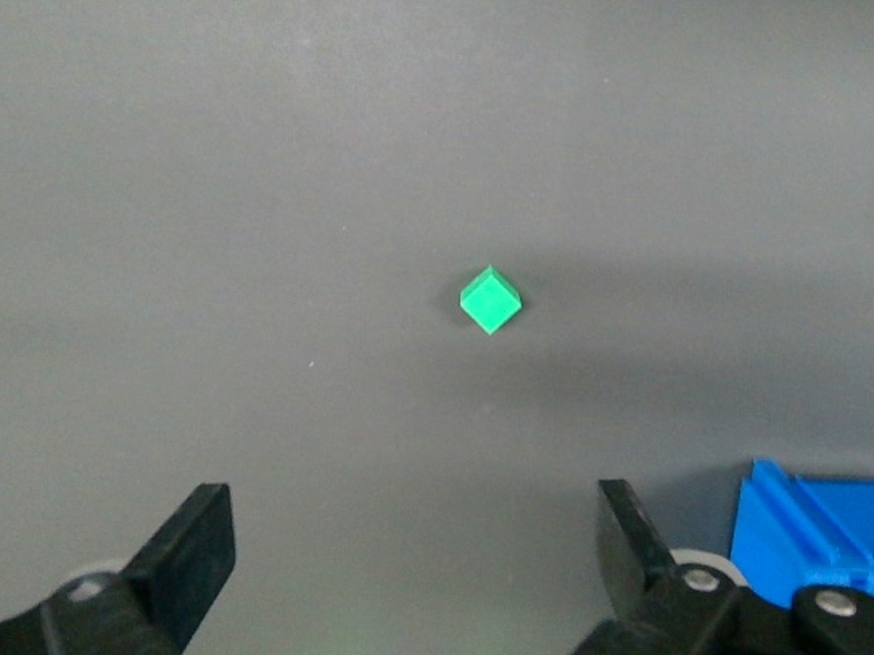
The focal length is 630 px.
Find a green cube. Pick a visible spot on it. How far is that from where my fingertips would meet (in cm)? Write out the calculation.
Where the fingertips would meet: pixel (416, 522), depth ~ 16.4 cm
Green cube: pixel (491, 300), depth ~ 49.7 cm
Forward = object depth - fingertip depth = 49.7 - 16.4 = 33.3 cm
Right of the fingertips ~ 3.9 cm
Down from the fingertips ~ -5.2 cm
Straight-line distance = sqrt(forward**2 + right**2 + down**2) = sqrt(33.3**2 + 3.9**2 + (-5.2)**2) = 33.9 cm
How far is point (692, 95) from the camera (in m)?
0.48
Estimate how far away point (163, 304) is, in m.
0.54
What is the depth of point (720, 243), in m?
0.51
